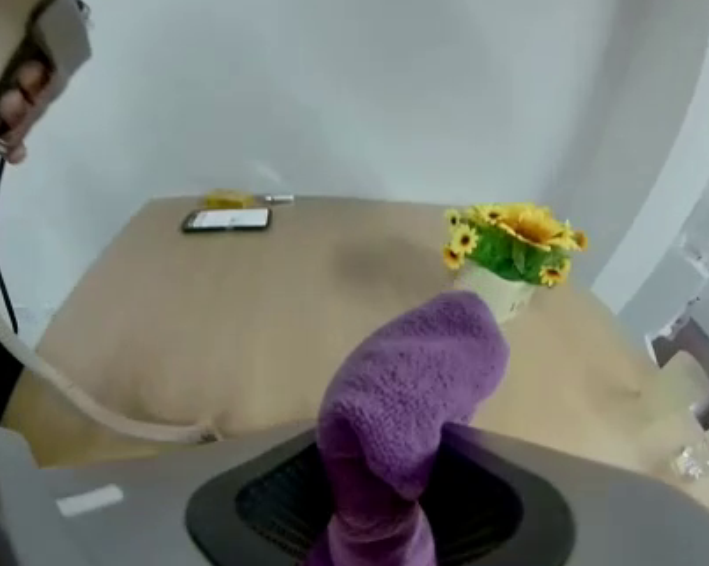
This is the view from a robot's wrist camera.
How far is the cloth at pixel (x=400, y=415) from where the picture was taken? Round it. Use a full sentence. From the viewpoint of this photo, the cloth at pixel (x=400, y=415) is 8cm away.
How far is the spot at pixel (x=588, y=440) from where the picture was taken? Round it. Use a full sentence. From the viewpoint of this photo, the spot at pixel (x=588, y=440) is 22cm away.
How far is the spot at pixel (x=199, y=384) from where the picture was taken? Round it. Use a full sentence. From the viewpoint of this photo, the spot at pixel (x=199, y=384) is 25cm away.
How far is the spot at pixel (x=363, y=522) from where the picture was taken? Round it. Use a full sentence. From the viewpoint of this photo, the spot at pixel (x=363, y=522) is 8cm away.
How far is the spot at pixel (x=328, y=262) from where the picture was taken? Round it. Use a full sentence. From the viewpoint of this photo, the spot at pixel (x=328, y=262) is 45cm away.
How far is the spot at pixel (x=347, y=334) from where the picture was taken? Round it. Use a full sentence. From the viewpoint of this photo, the spot at pixel (x=347, y=334) is 33cm away.
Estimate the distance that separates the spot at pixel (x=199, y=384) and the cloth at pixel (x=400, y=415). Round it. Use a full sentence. The direct distance between the spot at pixel (x=199, y=384) and the cloth at pixel (x=400, y=415) works out to 26cm.
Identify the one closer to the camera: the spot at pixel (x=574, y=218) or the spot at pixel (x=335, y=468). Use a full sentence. Of the spot at pixel (x=335, y=468) and the spot at pixel (x=574, y=218), the one nearer the lens is the spot at pixel (x=335, y=468).
